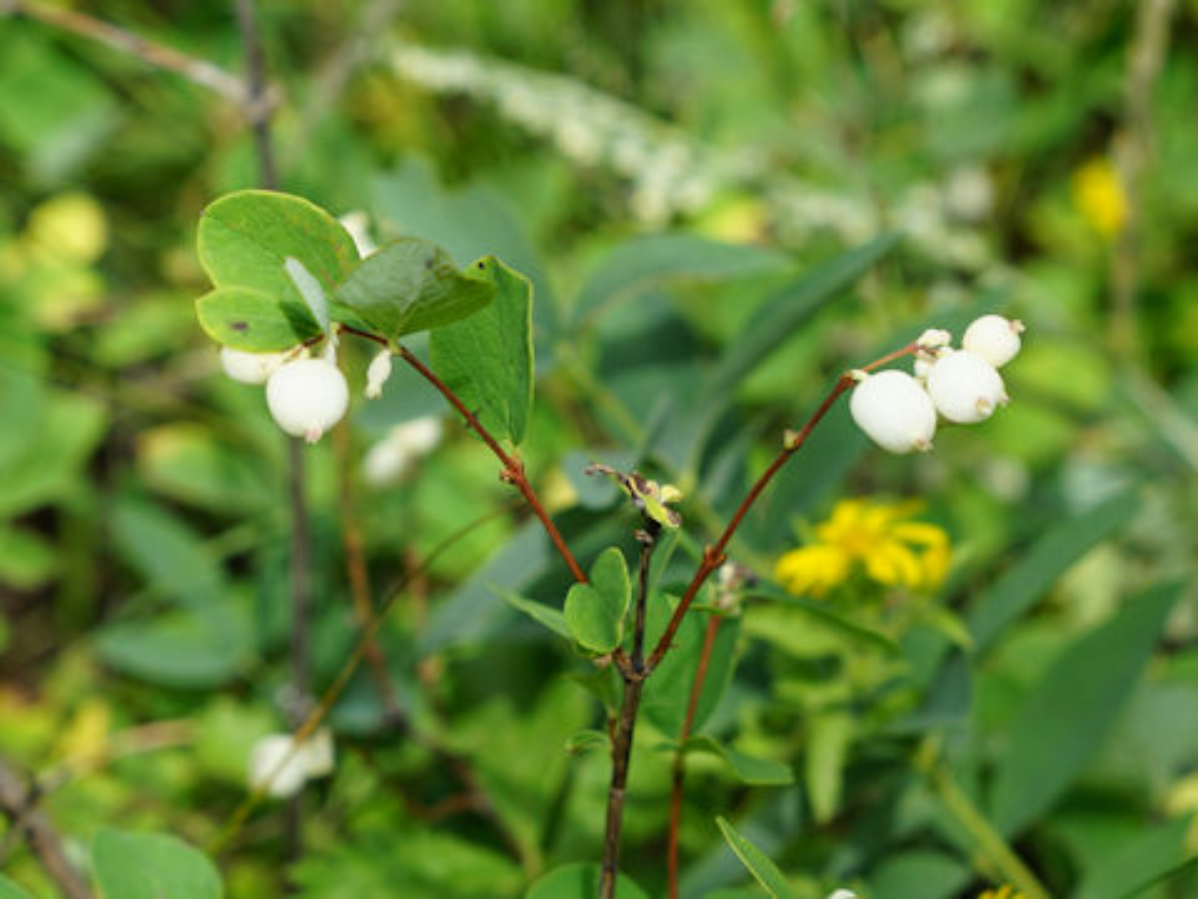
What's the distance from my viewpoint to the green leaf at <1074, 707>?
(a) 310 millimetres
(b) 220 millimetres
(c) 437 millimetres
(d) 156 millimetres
(a) 310 millimetres
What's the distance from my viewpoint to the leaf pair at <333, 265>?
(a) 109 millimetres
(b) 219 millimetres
(b) 219 millimetres
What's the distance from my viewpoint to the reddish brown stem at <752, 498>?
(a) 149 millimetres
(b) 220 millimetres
(b) 220 millimetres
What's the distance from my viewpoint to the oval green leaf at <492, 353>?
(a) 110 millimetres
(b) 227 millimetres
(b) 227 millimetres
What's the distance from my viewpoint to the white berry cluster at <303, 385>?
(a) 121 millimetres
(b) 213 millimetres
(b) 213 millimetres
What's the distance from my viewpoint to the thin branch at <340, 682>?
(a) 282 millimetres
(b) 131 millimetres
(a) 282 millimetres
